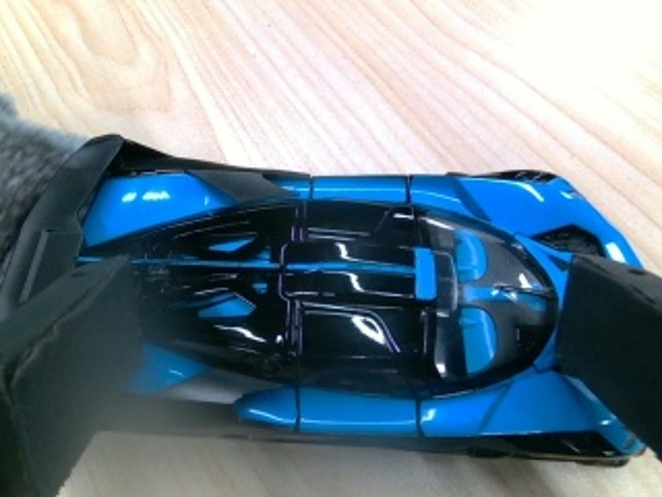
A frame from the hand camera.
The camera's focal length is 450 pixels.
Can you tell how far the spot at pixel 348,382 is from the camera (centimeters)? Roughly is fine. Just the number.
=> 9
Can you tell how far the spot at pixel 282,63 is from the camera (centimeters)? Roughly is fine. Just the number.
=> 17
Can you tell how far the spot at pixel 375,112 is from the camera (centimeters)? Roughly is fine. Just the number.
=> 16
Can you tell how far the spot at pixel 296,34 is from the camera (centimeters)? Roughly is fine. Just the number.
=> 18
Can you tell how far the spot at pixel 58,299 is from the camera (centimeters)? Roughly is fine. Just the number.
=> 6
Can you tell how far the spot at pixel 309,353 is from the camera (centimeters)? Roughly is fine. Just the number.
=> 9
